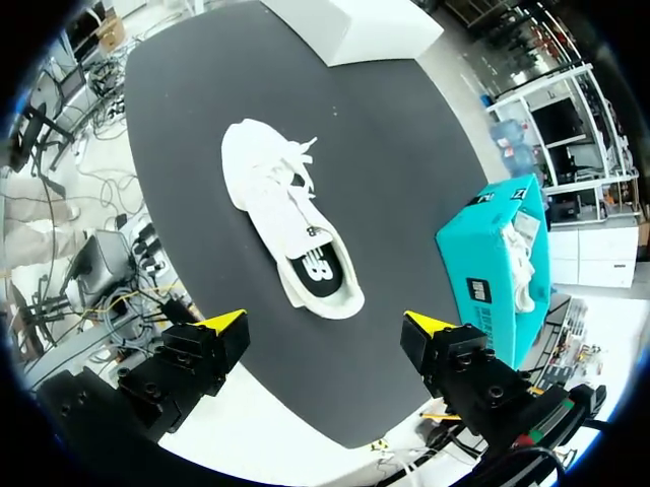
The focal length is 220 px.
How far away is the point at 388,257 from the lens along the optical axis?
0.355m

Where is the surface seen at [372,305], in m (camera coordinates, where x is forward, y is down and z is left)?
(0.345, 0.114, -0.079)

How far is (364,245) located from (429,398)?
1.492ft

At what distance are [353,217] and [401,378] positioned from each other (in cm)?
35.2

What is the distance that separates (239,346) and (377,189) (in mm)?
319

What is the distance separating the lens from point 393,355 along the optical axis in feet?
1.174

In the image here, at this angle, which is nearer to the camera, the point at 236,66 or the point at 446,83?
the point at 236,66

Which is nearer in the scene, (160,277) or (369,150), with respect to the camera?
(369,150)

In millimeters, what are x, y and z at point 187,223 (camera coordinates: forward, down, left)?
(268, -22, 202)

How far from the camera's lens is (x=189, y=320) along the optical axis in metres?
0.792

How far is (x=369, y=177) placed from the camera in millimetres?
347

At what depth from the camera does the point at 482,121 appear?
1.658 metres

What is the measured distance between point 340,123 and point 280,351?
0.394 meters

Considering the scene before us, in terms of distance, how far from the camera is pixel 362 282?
340 millimetres

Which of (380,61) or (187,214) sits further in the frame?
(380,61)

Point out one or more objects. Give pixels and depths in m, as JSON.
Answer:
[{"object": "dark insole", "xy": [316, 266], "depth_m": 0.282}]

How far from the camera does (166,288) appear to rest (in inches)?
30.39

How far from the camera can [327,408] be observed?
1.050ft
